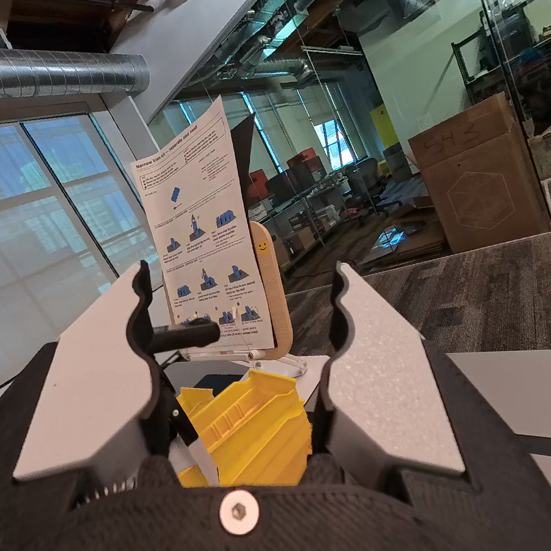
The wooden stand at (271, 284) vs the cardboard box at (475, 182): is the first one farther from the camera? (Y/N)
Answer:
N
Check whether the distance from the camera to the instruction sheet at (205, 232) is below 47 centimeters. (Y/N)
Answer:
N
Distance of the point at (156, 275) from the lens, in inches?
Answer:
The depth is 142.6 inches.
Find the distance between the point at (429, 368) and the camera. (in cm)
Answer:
About 8.3 centimeters from the camera.
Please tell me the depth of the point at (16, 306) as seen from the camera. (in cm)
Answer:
Depth: 260.5 centimeters.
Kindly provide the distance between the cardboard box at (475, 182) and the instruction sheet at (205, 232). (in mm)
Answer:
Best guess: 2386 millimeters.
